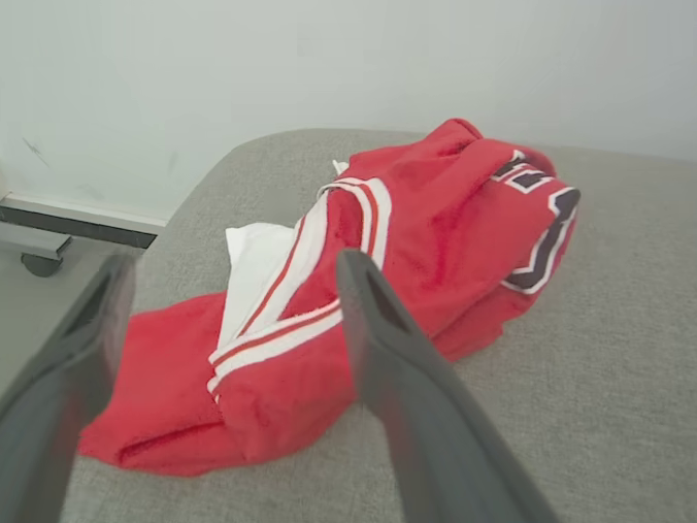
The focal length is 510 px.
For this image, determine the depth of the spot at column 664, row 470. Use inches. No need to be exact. Roughly 9 in.
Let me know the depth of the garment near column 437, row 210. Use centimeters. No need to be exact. Roughly 23 cm.
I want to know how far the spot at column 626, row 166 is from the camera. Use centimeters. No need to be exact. Roughly 41 cm.
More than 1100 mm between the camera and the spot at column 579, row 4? No.
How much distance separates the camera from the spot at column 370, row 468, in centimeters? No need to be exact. Roughly 21 cm.
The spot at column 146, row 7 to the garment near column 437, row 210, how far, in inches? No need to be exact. Roughly 21 in.
